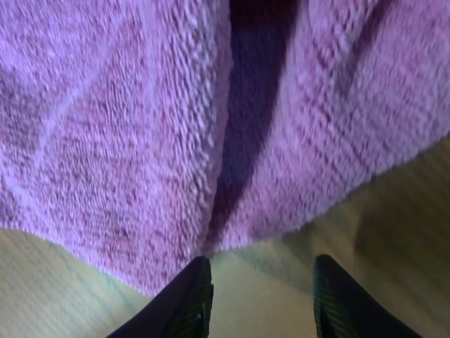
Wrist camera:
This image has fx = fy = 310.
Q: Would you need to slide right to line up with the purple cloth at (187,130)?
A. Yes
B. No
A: B
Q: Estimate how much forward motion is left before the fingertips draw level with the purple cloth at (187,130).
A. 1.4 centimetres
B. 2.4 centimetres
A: B
